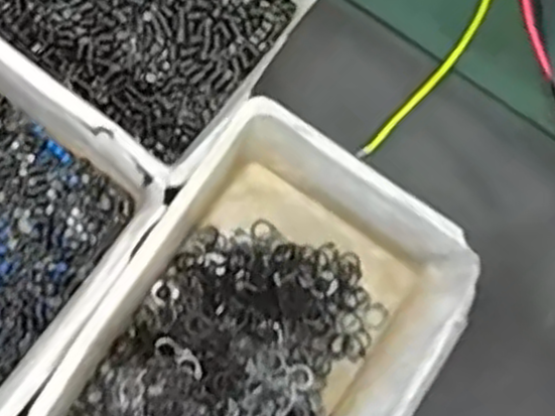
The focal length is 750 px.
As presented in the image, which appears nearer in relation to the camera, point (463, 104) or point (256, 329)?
point (256, 329)

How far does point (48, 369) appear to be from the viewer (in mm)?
328

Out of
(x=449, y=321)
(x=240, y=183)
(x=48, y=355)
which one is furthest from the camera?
(x=240, y=183)

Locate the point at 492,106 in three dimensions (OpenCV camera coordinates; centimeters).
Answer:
(11.4, -5.6, 44.1)

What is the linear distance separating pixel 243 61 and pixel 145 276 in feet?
0.42

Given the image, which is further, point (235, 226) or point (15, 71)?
point (235, 226)

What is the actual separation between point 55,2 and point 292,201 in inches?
6.62

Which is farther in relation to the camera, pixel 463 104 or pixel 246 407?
pixel 463 104

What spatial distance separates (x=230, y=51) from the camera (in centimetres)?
40.0

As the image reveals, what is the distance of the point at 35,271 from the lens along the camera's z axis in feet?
1.23

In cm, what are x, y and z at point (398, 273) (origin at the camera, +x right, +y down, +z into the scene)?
(6.1, 3.5, 41.8)

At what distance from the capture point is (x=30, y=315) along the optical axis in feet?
1.21

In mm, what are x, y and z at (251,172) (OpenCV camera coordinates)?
(-16, -19, 410)

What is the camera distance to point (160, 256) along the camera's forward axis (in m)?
0.36

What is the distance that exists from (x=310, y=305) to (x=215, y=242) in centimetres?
5.9

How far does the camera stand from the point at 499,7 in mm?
461

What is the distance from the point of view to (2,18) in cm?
38.6

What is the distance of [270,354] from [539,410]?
0.14 metres

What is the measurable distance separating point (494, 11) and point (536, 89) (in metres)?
0.05

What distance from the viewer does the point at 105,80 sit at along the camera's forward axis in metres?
0.39

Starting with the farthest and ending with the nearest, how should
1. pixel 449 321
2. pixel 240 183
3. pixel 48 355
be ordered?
pixel 240 183, pixel 449 321, pixel 48 355

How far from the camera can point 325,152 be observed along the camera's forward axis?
0.37 m

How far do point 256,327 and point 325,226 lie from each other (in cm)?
6.7
